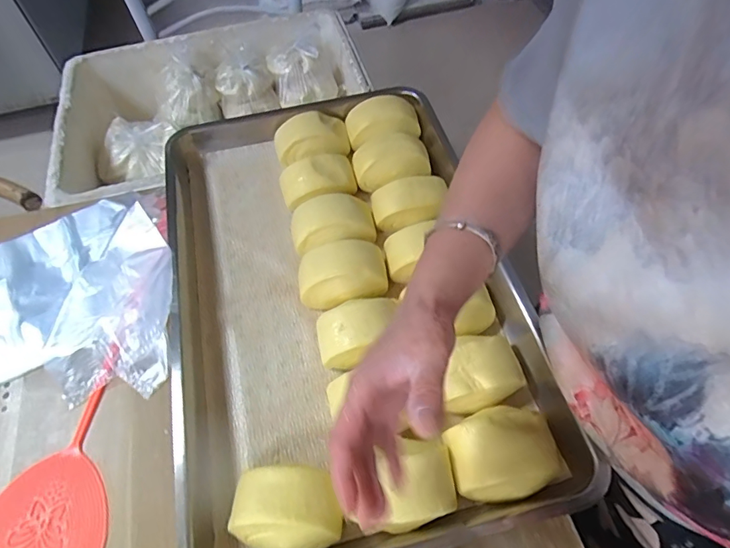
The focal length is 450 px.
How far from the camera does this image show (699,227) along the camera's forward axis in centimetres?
20.3

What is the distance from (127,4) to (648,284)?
1103 mm

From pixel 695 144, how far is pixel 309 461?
416 mm

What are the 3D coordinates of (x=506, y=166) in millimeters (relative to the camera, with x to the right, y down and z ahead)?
(117, -89, 378)

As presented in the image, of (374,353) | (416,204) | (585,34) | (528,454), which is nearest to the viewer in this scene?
(585,34)

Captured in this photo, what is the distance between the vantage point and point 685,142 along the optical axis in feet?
0.608

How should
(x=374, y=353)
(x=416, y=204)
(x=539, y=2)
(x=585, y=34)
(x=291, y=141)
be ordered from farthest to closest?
(x=539, y=2), (x=291, y=141), (x=416, y=204), (x=374, y=353), (x=585, y=34)

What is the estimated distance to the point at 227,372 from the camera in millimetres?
511

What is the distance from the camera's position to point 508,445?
1.364 feet

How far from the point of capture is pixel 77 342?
0.546 m

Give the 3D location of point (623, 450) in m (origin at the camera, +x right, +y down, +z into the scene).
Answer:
(0.152, 0.104, 0.271)

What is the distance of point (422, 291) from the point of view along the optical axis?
315mm

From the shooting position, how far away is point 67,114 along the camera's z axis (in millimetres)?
835

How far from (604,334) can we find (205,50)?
37.48 inches

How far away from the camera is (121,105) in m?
0.973

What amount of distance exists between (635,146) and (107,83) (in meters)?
1.046

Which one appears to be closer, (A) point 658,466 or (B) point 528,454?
(A) point 658,466

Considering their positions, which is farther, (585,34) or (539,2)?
(539,2)

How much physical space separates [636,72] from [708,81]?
4.5cm

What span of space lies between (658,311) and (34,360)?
65.6 cm

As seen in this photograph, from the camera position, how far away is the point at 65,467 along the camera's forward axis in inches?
19.24

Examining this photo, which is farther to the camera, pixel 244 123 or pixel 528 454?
pixel 244 123

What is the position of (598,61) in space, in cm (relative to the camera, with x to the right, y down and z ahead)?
(11.4, -10.4, 22.5)
